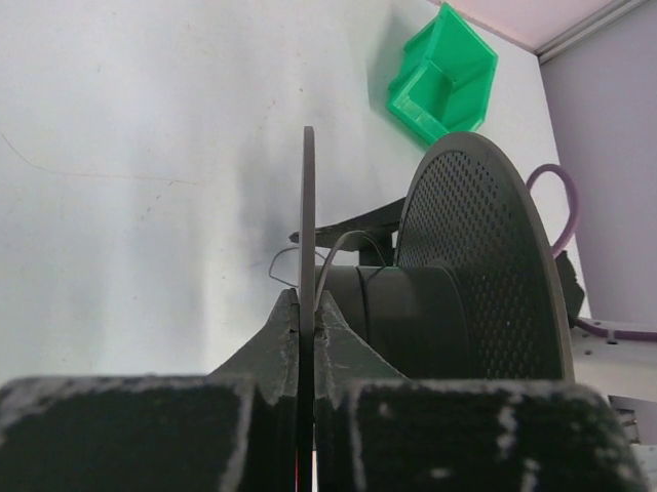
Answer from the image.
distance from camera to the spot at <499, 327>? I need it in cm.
Around 15 cm
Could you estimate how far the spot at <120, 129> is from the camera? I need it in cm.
Around 41 cm
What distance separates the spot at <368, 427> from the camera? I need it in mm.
Around 33 mm
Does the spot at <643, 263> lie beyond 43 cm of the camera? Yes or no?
Yes
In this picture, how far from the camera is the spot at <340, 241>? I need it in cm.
Around 41 cm
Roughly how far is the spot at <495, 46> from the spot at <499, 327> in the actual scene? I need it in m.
Around 0.84 m
